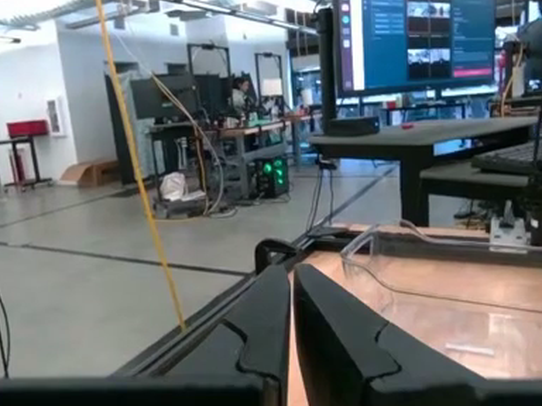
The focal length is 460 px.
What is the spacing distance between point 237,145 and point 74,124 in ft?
8.712

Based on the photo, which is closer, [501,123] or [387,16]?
[387,16]

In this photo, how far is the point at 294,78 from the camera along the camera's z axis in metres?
5.915

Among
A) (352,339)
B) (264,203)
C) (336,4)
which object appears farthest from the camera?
(264,203)

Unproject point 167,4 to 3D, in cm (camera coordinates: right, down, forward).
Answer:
(-134.8, -256.4, 580.1)

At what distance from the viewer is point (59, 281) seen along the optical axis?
3.274 metres

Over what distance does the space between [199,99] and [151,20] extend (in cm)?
174.7

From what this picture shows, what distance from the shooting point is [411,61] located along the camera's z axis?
1391 mm

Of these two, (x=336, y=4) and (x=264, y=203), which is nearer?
(x=336, y=4)

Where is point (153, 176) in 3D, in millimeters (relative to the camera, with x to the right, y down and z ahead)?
(-1577, -349, 6004)

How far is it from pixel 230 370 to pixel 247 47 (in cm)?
633.4

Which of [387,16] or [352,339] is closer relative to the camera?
[352,339]

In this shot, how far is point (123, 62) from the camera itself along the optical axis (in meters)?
5.943

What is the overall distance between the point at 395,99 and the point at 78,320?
219.2 centimetres

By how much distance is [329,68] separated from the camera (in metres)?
1.328

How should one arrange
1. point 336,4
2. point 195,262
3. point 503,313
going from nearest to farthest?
point 503,313, point 336,4, point 195,262

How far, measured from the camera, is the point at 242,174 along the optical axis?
540.1 centimetres

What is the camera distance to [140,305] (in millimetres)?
2801

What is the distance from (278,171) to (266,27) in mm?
2018

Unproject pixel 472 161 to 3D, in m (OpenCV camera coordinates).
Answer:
(0.526, -0.110, 1.231)

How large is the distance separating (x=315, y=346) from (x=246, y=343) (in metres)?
0.020

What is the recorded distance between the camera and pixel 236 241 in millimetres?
3994

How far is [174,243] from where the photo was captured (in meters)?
4.099
